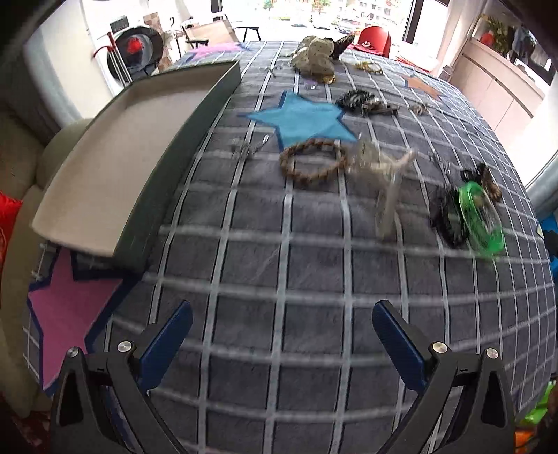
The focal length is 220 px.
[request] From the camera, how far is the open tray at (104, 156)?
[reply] 7.4 inches.
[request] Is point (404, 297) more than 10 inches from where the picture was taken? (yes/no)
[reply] No.
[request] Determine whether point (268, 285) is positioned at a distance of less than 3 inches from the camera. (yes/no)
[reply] No.
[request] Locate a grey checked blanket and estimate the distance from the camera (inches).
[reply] (279, 265), 5.5 inches
